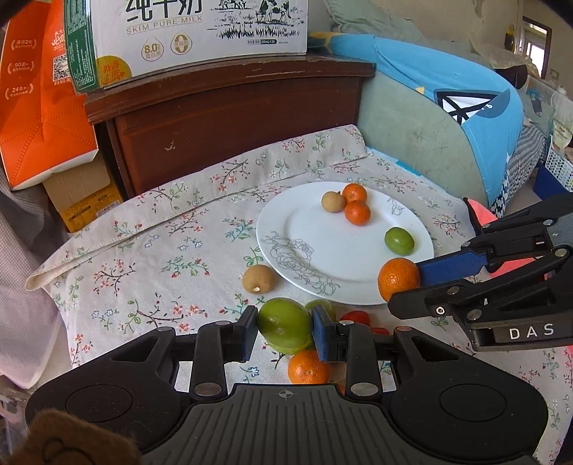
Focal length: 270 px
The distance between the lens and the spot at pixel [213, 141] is 35.0 cm.
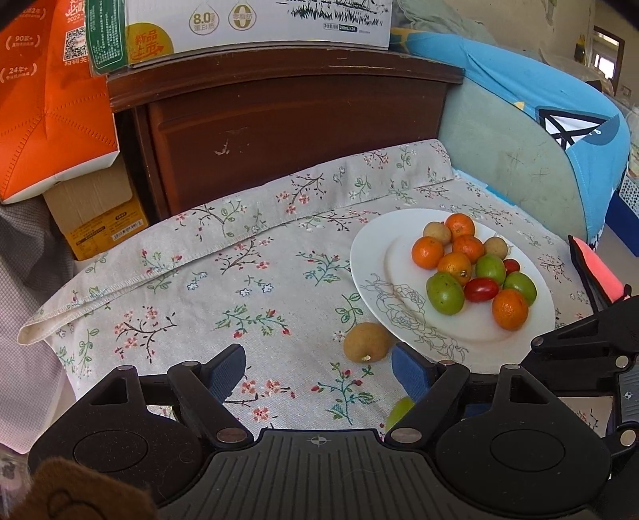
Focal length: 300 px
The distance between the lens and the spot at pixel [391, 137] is 38.7 cm.
